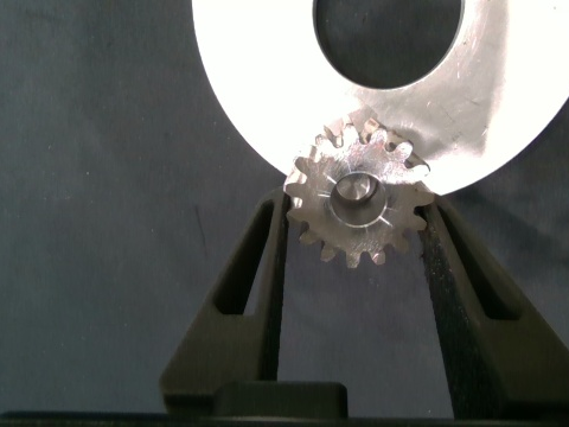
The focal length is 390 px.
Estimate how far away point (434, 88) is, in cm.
14.1
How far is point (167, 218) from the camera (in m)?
0.18
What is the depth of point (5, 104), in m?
0.17
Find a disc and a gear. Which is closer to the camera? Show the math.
Disc: at (471, 113), depth ≈ 14.3 cm
Gear: at (356, 189), depth ≈ 11.3 cm
Depths: 11.3 < 14.3
Closer to the camera: gear
